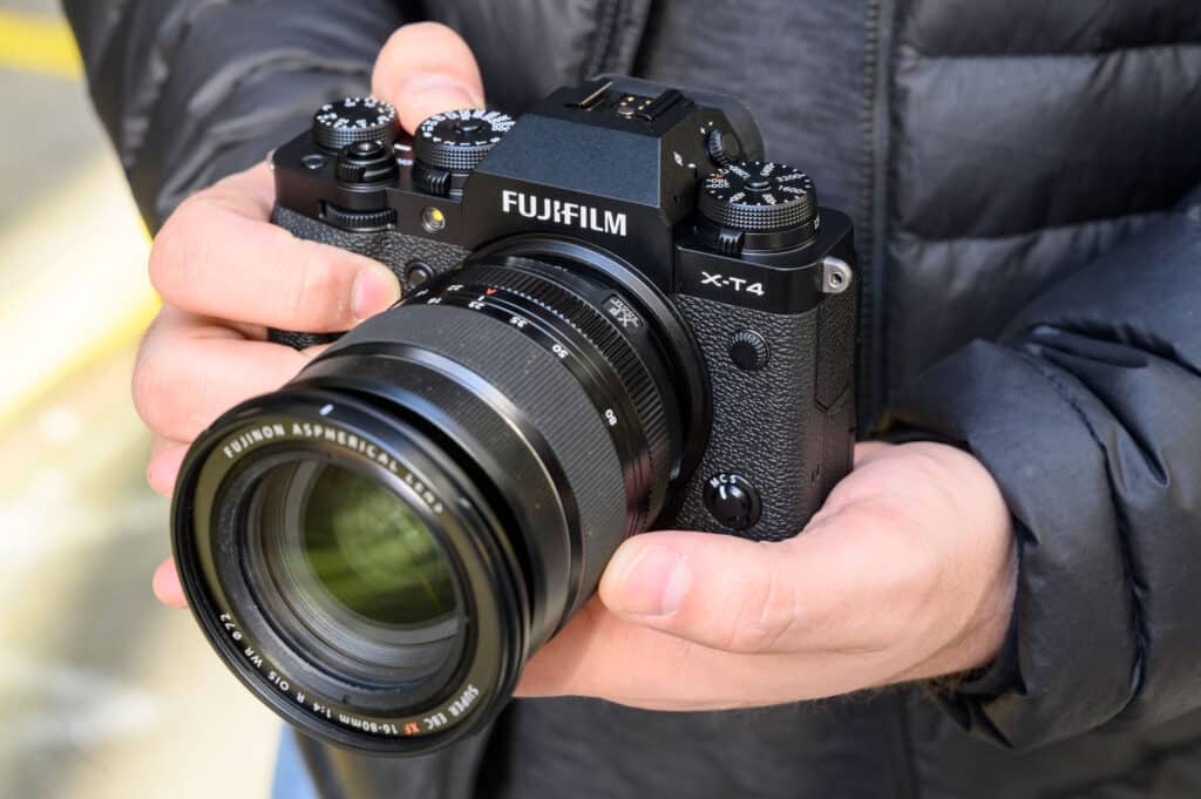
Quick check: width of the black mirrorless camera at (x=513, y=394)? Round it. ~13 cm
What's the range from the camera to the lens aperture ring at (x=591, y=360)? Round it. ~48 cm
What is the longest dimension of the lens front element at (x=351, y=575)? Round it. ~5 cm
